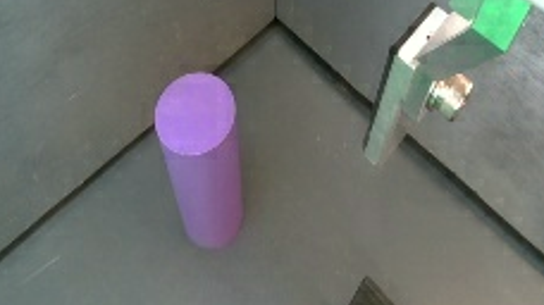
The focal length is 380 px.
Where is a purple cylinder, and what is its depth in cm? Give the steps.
Position in the image: (196, 113)
Opposite edges: (168, 163), (237, 158)
Apparent span = sqrt((237 - 168)**2 + (163 - 158)**2) = 69 px
True span ~ 4.4 cm
Distance = focal length * true span / apparent span = 380 * 4.4 / 69 = 24.2 cm
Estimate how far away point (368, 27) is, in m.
0.35
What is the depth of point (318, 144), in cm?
34.3
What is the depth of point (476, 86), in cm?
30.9
